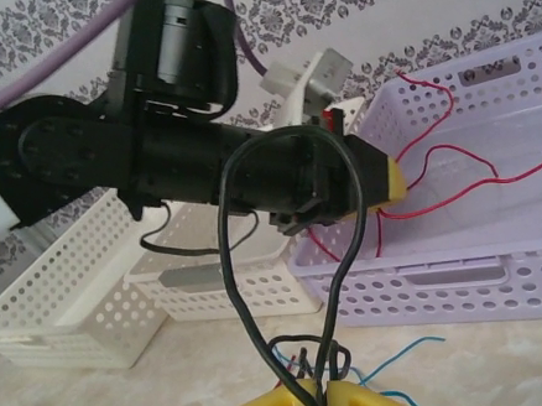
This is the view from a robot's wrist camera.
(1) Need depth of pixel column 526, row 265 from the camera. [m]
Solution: About 0.283 m.
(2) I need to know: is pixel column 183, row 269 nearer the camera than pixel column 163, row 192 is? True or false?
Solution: False.
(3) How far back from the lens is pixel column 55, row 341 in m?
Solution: It's 0.538 m away.
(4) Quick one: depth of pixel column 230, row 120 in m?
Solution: Estimated at 0.744 m.
